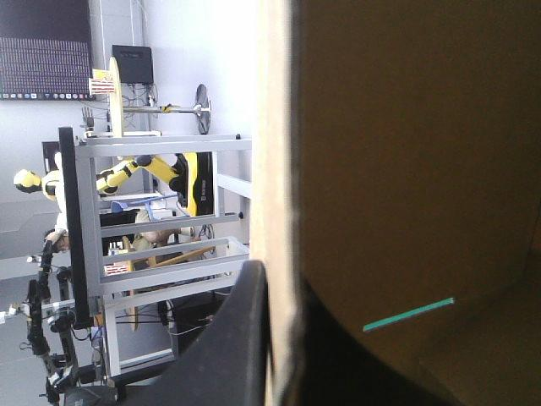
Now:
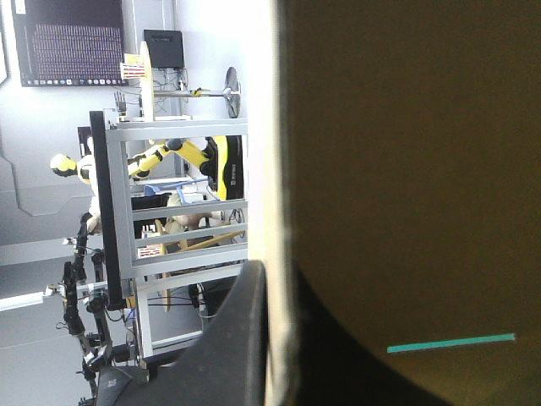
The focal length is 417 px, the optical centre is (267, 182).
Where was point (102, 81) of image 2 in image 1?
[69, 96]
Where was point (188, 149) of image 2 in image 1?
[158, 165]
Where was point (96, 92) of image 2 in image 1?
[63, 107]
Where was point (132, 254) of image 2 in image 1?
[100, 271]
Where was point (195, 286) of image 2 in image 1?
[164, 303]
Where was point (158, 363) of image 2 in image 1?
[126, 382]
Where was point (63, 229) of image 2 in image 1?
[24, 248]
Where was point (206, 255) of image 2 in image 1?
[176, 271]
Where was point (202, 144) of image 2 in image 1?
[172, 160]
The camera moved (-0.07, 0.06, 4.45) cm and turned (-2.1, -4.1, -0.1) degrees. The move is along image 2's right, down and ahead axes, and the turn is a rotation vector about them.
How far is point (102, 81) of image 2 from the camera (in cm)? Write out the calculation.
Match in image 1: (69, 96)
Lens distortion: small
Corrected for the turn = (69, 96) rotated by (2.1, 4.1, 0.1) degrees = (103, 83)
Shift in y = 83 − 81 = 2 px, too small to triangulate
Depth ≈ 539.0 cm
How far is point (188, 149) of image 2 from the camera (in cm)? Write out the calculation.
Match in image 1: (158, 165)
Lens distortion: small
Corrected for the turn = (158, 165) rotated by (2.1, 4.1, 0.1) degrees = (189, 150)
Shift in x = 189 − 188 = 1 px, too small to triangulate
Depth ≈ 356.8 cm
